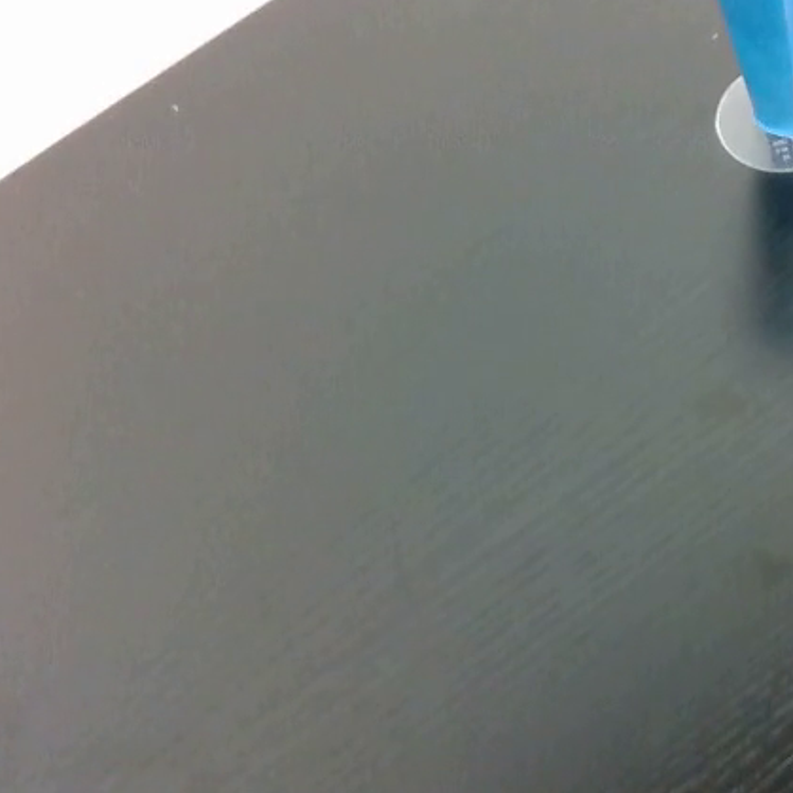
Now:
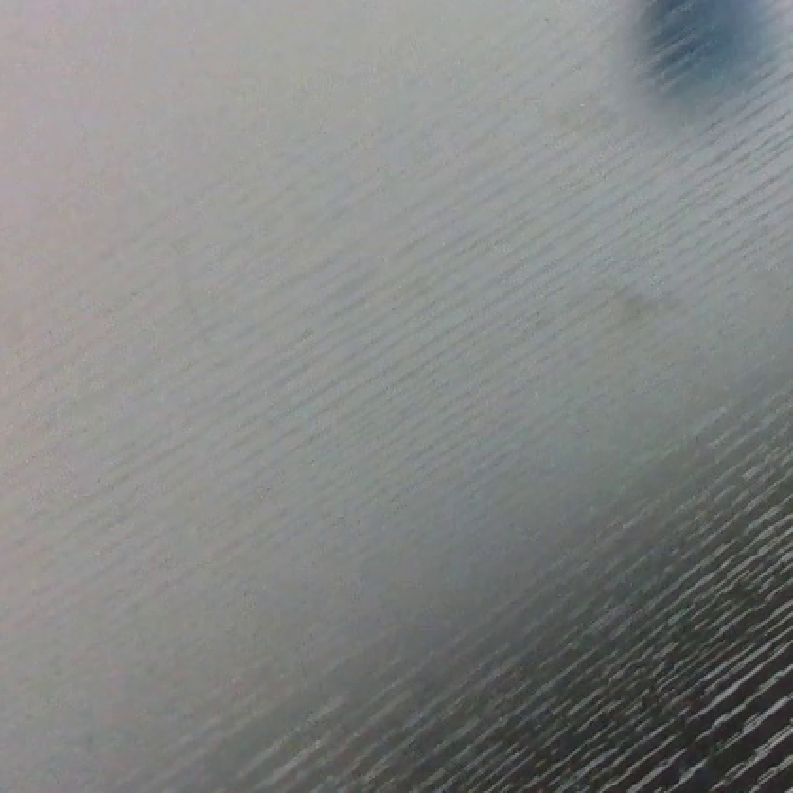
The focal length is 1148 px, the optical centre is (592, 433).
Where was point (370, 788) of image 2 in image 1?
out of view
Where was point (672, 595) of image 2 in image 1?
out of view
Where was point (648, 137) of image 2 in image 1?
[773, 418]
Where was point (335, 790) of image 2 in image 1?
out of view
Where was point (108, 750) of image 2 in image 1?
out of view
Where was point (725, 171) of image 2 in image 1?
out of view
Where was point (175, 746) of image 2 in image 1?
out of view
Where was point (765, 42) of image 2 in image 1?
out of view
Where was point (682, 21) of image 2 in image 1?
out of view
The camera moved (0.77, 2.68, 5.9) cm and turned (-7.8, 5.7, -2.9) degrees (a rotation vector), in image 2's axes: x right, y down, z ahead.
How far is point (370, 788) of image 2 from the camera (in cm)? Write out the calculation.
Same point in image 1: out of view, so can't triangulate
Depth ≈ 24.9 cm
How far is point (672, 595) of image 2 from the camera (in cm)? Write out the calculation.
Same point in image 1: out of view, so can't triangulate
Depth ≈ 26.0 cm
